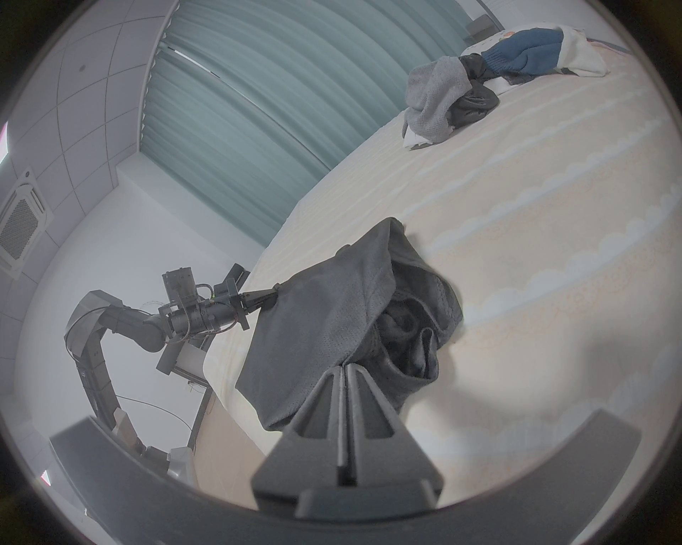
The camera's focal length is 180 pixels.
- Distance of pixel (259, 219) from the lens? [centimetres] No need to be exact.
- 218cm
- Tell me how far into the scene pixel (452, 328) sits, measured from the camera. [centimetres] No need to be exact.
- 10cm
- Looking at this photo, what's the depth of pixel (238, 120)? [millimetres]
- 1234mm
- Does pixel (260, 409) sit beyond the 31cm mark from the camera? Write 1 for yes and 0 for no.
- 0
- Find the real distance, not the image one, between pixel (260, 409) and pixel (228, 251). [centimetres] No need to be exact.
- 254cm
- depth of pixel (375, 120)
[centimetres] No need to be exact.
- 112cm
